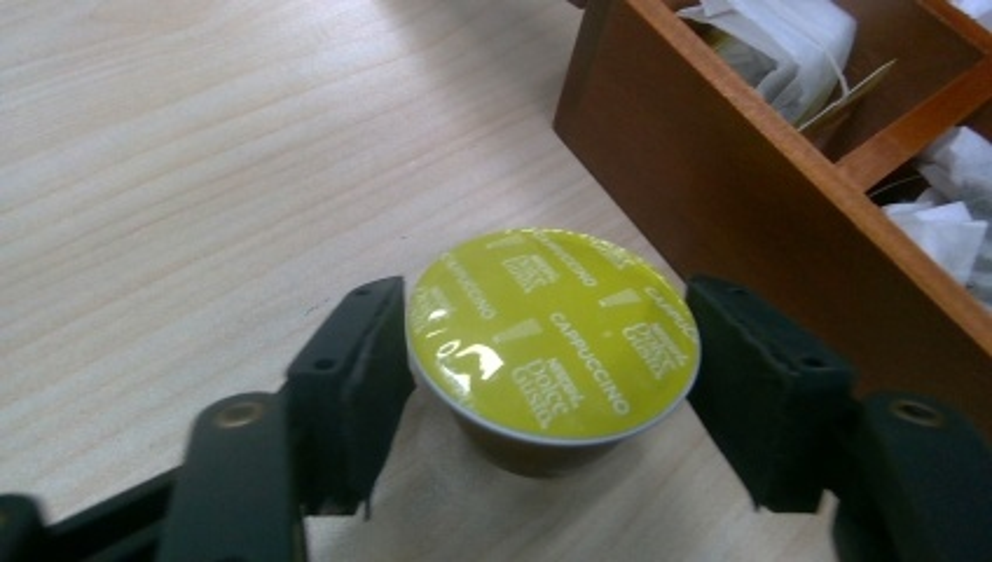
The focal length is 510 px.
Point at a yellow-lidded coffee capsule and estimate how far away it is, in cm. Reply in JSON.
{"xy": [550, 333], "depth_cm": 7.7}
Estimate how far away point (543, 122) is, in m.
0.155
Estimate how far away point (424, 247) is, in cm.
13.5
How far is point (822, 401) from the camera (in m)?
0.067
